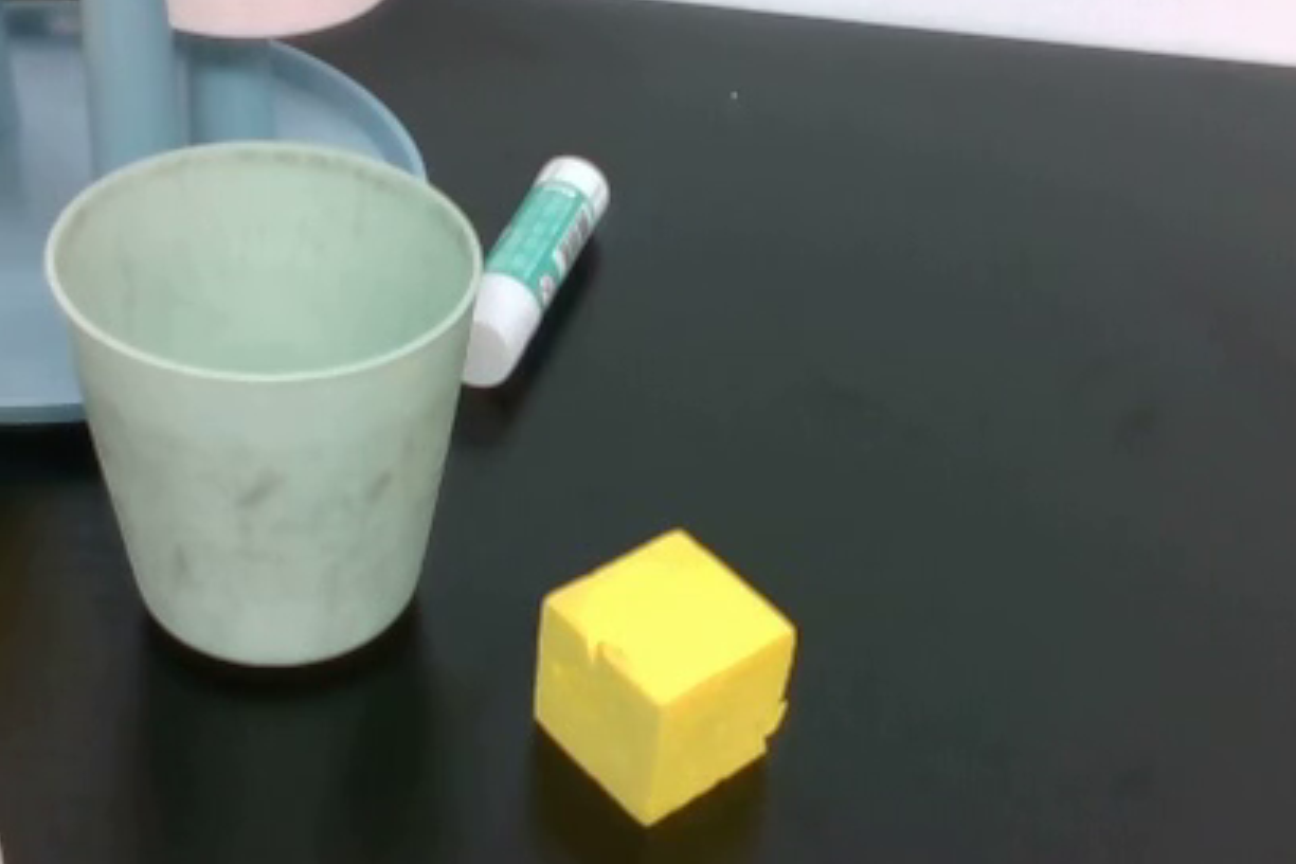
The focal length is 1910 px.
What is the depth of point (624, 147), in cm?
59.9
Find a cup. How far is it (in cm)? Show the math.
Position in the image: (268, 297)
Edge pixels: (231, 145), (368, 637)
Size in pixels = sqrt((368 - 231)^2 + (637 - 145)^2) = 511 px
Actual size ≈ 10.7 cm
Depth = focal length * actual size / size in pixels = 1910 * 10.7 / 511 = 40.0 cm
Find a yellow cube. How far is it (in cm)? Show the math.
Position in the image: (662, 649)
Edge pixels: (573, 757), (746, 584)
Size in pixels = sqrt((746 - 573)^2 + (757 - 584)^2) = 245 px
Actual size ≈ 5.1 cm
Depth = focal length * actual size / size in pixels = 1910 * 5.1 / 245 = 39.8 cm
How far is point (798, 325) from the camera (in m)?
0.537
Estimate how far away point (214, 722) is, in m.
0.396
